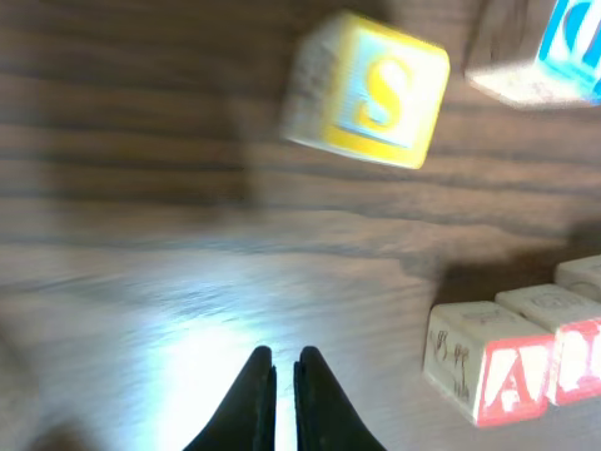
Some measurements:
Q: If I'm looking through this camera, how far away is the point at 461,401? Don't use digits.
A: One hundred forty-two millimetres.
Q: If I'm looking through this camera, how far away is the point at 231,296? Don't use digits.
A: One hundred thirty-three millimetres.
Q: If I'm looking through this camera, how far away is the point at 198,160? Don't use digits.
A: One hundred twenty millimetres.
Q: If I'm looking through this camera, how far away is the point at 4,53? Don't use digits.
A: One hundred millimetres.
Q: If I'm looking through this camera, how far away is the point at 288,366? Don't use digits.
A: One hundred forty-five millimetres.
